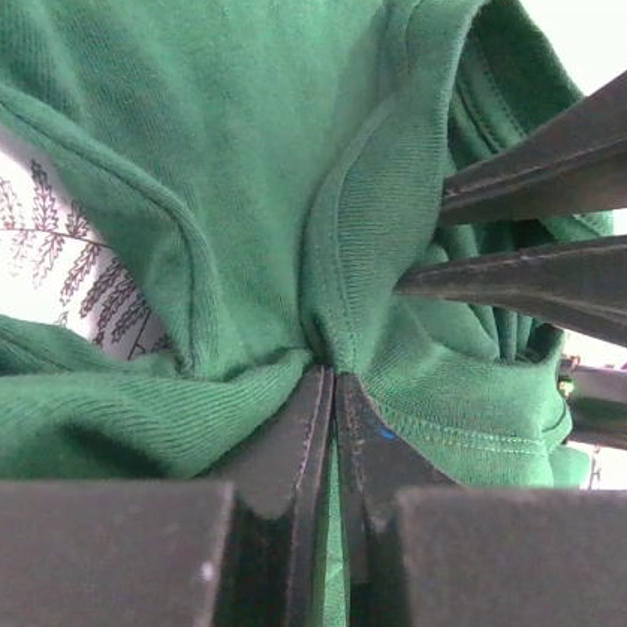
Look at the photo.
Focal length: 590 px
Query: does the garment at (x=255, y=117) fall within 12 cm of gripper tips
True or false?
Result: true
